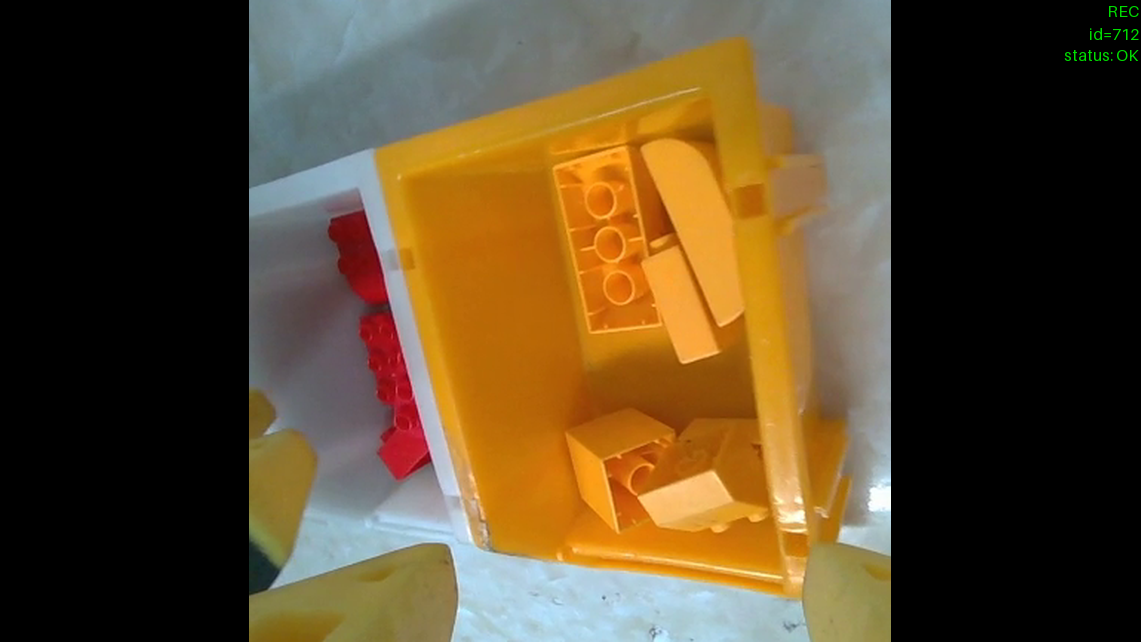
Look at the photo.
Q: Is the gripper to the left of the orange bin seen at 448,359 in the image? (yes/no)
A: No.
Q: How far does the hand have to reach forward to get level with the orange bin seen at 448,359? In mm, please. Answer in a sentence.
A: In the pointing direction, the distance still to close between the jaws and the orange bin seen at 448,359 is 106 millimetres.
